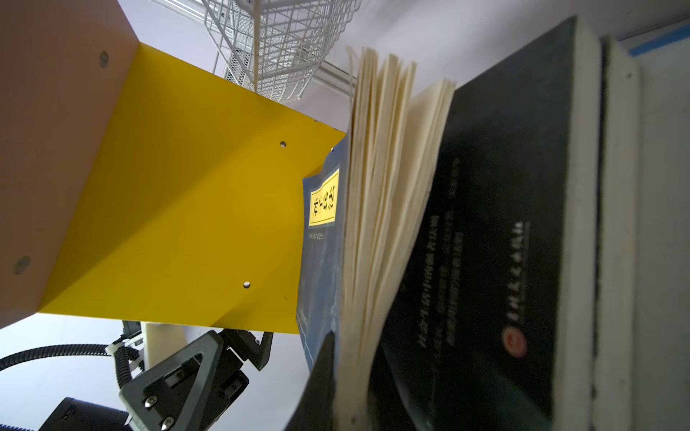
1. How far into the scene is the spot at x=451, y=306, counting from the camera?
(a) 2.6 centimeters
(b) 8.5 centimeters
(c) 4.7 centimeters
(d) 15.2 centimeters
(b) 8.5 centimeters
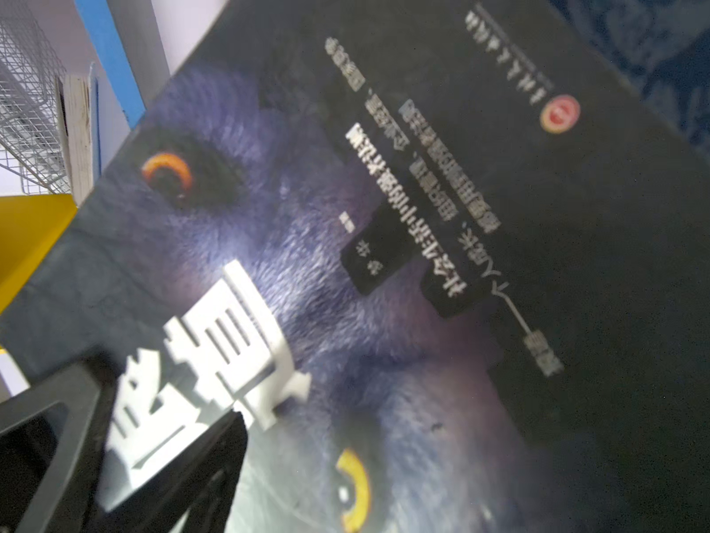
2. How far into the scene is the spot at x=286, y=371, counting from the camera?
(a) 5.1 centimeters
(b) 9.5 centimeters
(b) 9.5 centimeters
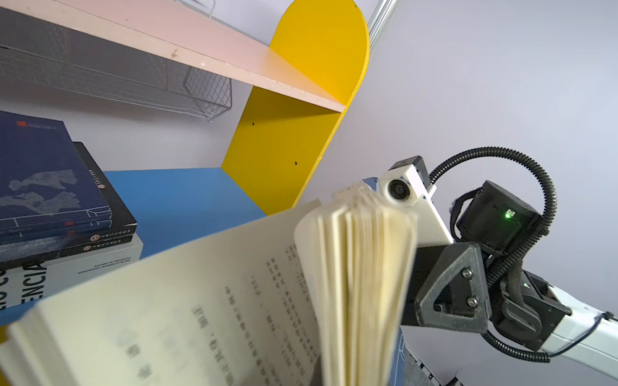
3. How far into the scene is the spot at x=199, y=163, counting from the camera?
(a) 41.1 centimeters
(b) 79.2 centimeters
(b) 79.2 centimeters
